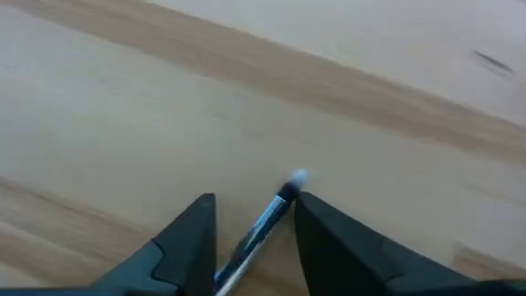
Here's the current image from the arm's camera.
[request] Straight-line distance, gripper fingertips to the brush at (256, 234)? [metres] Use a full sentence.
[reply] Measured from the fingertips, the brush at (256, 234) is 0.007 m away.
